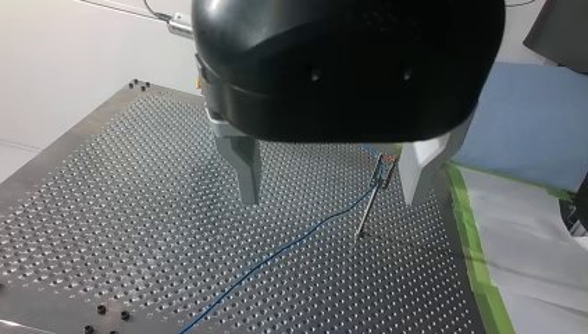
Query: Less than 60 inches between the lens and pixel (521,171)?
Result: yes
Query: Can you tell how far the clip seen at (377,169) is from the camera, in inches? Number only.
Result: 27
Query: Depth reading at pixel (424,283), in inches? Number only.
Result: 27
Query: Can you tell if pixel (174,73) is closer to the camera than pixel (171,93)?
Result: no
Query: I need to know which is nearer the camera, pixel (456,169) or pixel (185,81).
Result: pixel (456,169)
Query: At what distance from the camera does pixel (3,285) appear, in inches? Number only.
Result: 21
Query: If you measured straight from the clip seen at (377,169) to pixel (171,93) with a ruler, what would you get, in inches? Number only.
Result: 24
